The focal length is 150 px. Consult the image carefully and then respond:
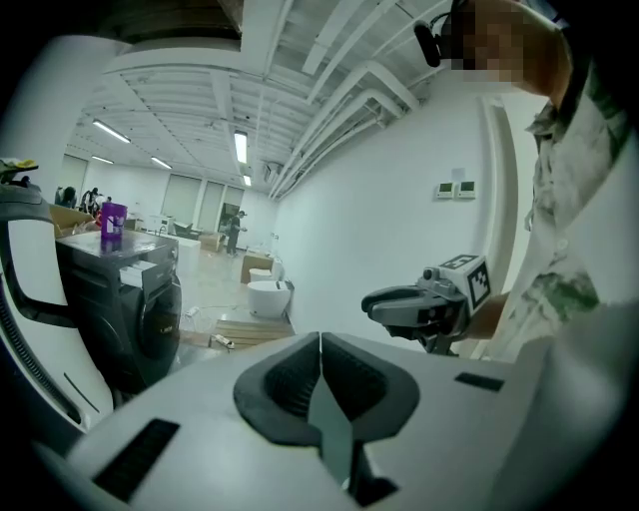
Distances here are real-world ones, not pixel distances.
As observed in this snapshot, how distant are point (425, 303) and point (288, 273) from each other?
9.278ft

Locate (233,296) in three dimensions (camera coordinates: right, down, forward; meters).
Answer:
(-1.582, 0.738, 2.505)

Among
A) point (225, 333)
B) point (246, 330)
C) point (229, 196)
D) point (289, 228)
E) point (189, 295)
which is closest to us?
point (225, 333)

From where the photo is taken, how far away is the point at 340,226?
1.529m

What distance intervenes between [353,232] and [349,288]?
50.3 cm

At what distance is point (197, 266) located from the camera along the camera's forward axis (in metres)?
3.086

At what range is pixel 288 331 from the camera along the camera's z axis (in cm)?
204.8

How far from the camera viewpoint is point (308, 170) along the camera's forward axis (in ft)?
8.276

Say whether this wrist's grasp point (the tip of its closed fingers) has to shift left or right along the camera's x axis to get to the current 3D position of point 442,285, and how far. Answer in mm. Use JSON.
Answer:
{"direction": "right", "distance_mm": 162}

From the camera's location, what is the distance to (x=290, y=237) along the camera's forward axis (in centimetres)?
316.0

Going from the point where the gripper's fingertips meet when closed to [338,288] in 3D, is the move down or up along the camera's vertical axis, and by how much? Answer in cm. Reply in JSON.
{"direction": "down", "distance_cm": 24.6}

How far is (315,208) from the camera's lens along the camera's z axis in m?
2.237

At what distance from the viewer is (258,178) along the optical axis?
4147mm

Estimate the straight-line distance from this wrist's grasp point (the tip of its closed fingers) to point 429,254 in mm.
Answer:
814

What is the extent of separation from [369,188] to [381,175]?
6.03 inches

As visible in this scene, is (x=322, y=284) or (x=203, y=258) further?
(x=203, y=258)

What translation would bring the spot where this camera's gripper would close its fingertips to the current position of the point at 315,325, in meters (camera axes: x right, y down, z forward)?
(-0.056, 0.737, 1.522)

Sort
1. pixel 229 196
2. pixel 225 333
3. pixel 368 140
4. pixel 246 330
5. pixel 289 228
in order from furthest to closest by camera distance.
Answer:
pixel 229 196, pixel 289 228, pixel 246 330, pixel 225 333, pixel 368 140

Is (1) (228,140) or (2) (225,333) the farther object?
(1) (228,140)

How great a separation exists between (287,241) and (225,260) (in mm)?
2355

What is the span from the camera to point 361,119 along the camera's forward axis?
117.8 cm

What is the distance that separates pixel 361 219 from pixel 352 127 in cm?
106.0

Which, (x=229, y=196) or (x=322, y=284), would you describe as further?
(x=229, y=196)

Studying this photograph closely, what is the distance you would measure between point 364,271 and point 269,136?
276.5cm

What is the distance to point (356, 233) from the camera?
127.7cm

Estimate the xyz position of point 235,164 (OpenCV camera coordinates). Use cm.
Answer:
(-214.1, -237.1, 319.3)

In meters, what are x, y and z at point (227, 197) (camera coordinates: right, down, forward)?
(-3.192, -2.081, 4.557)
